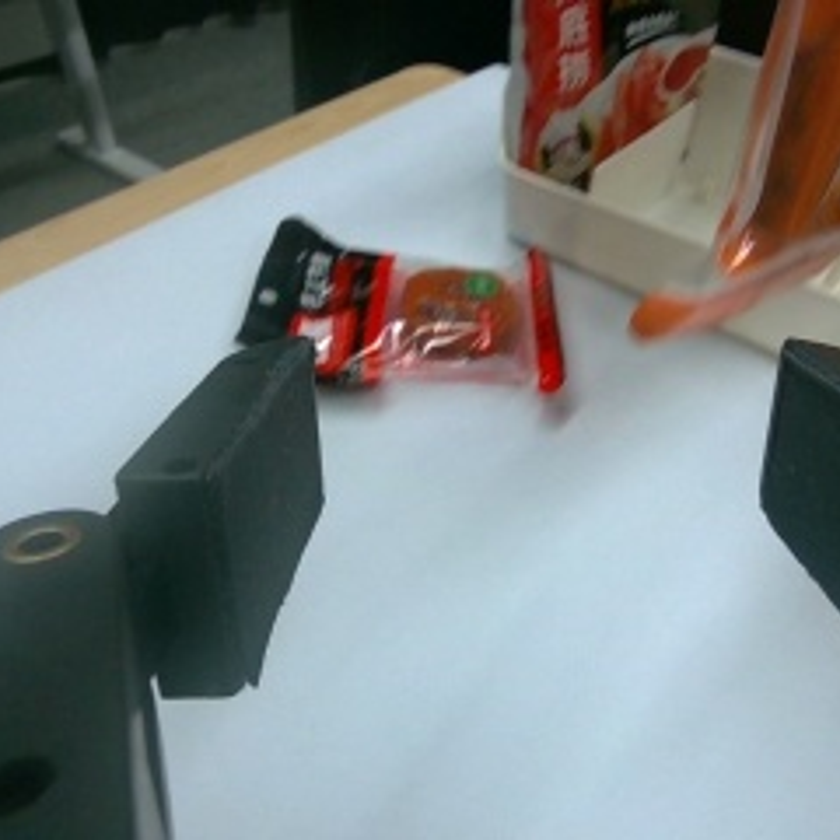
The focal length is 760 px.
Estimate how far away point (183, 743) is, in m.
0.24
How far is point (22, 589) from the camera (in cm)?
6.4
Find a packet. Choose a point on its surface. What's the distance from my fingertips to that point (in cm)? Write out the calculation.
Where the fingertips would meet: at (530, 387), depth ≈ 10.8 cm
Packet: at (400, 320), depth ≈ 36.6 cm
Forward = object depth − fingertip depth = 36.6 − 10.8 = 25.8 cm
Right of the fingertips ≈ -5.1 cm
Down from the fingertips ≈ -4.4 cm
Straight-line distance = √(forward² + right² + down²) = √(25.8² + (-5.1)² + (-4.4)²) = 26.7 cm
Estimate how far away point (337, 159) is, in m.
0.51
